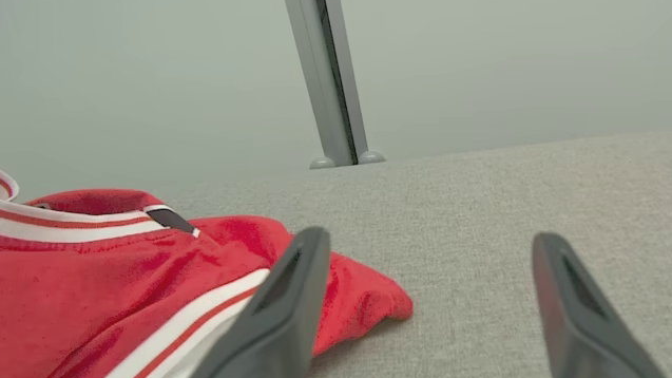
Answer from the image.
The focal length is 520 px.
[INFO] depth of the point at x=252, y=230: 289 millimetres
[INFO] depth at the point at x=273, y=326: 83 millimetres
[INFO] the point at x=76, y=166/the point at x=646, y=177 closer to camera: the point at x=646, y=177
